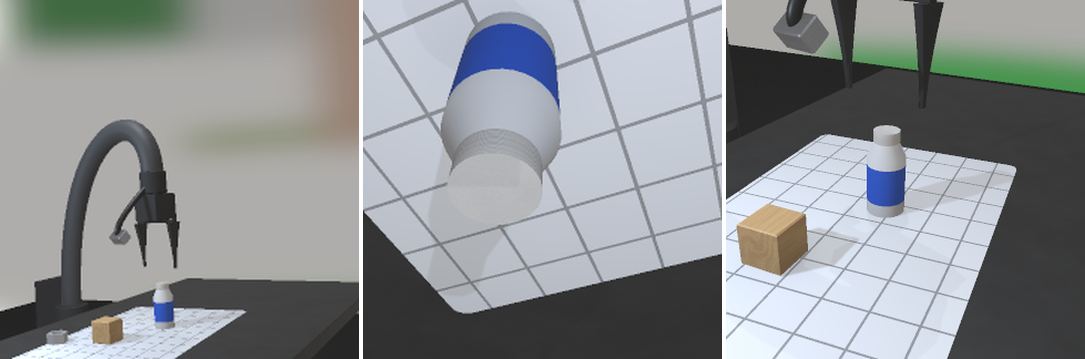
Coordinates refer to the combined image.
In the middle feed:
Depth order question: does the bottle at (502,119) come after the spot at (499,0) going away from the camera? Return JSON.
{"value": false}
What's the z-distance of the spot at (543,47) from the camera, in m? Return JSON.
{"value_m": 0.183}
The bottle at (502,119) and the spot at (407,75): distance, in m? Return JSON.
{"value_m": 0.102}
